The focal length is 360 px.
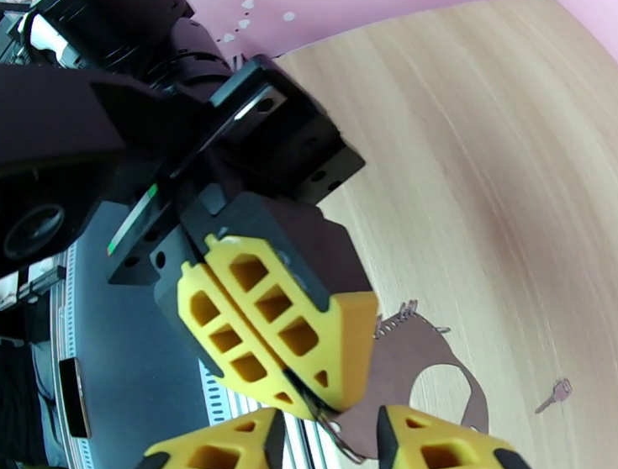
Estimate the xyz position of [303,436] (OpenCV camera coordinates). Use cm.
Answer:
(-0.9, 24.9, 38.4)

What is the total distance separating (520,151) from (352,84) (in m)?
0.29

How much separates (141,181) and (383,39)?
0.60 m

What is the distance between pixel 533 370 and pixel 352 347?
0.35m

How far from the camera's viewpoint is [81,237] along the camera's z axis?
63.4 cm

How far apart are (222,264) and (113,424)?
57.3 cm

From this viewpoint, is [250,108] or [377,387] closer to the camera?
[250,108]

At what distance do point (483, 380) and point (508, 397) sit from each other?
4.0 centimetres

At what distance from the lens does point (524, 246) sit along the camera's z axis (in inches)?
14.68

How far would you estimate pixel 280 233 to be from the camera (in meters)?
0.09

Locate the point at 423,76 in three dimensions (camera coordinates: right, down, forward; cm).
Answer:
(18.2, -25.7, 50.7)

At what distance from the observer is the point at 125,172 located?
104 mm

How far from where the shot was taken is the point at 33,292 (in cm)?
63.1

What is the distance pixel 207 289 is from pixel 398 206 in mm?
376

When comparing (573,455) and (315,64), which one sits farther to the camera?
(315,64)

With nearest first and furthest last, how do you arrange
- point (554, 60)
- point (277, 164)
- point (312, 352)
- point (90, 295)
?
point (312, 352), point (277, 164), point (554, 60), point (90, 295)

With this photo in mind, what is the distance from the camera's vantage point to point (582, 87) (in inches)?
16.09

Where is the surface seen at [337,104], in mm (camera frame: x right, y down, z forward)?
(44, -208, 538)

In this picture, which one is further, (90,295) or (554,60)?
(90,295)

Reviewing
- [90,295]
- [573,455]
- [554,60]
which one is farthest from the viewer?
[90,295]

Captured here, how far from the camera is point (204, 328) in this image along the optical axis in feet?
0.34

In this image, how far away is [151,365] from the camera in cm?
47.6

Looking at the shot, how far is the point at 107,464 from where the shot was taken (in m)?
0.44
